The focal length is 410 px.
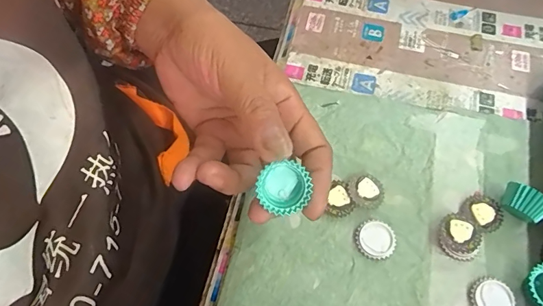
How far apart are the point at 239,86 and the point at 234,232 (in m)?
0.120

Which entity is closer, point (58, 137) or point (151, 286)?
point (58, 137)

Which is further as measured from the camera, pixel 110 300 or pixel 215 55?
pixel 110 300

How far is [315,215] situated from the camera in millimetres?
239

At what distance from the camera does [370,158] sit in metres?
0.326

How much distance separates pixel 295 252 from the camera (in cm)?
29.3

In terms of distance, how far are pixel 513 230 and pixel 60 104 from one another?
32.7 centimetres

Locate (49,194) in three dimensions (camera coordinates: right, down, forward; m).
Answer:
(-0.136, 0.025, 0.250)

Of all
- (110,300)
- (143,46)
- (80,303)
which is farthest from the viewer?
(110,300)

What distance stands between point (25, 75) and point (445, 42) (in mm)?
340

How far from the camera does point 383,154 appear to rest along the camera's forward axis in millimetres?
328

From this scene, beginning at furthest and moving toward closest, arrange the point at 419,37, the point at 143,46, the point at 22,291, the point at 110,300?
the point at 419,37 → the point at 110,300 → the point at 143,46 → the point at 22,291

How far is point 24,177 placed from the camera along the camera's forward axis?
240mm

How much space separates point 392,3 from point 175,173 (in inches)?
11.22

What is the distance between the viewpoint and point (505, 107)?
13.71 inches

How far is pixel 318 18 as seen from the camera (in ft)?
1.282

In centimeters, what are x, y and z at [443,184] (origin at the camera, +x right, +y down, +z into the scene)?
(13.4, 2.4, 31.7)

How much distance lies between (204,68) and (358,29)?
196 mm

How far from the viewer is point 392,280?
0.936 ft

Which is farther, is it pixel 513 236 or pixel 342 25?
pixel 342 25

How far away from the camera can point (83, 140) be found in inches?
10.43

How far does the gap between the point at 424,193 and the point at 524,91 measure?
0.139 meters

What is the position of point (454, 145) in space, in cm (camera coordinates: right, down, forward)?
(14.8, -0.6, 33.1)
